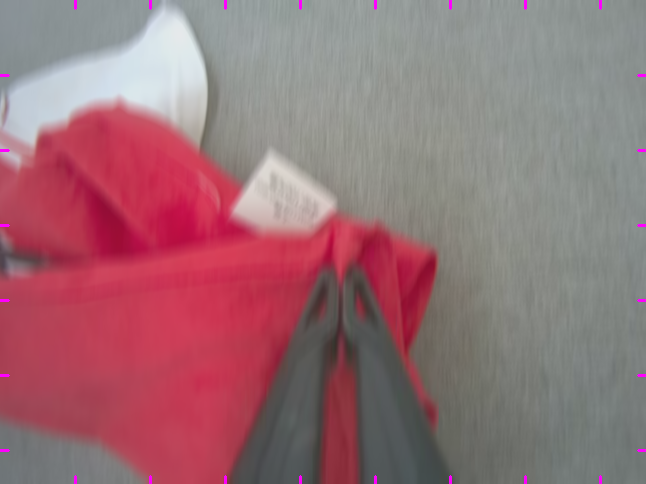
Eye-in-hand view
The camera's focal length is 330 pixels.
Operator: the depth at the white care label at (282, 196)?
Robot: About 10.8cm.
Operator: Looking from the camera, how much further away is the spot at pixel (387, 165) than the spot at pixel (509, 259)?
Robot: Roughly 2.3cm farther from the camera.
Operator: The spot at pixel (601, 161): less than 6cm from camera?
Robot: No
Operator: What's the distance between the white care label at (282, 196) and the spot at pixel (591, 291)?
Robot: I'd say 11.7cm.
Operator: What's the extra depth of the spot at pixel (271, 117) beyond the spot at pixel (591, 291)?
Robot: Approximately 5.7cm.
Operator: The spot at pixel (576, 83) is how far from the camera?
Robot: It's about 13.3cm away.
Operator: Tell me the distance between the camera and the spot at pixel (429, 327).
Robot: That's 12.3cm.
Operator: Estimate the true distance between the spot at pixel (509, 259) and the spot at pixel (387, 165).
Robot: Just about 6.4cm.
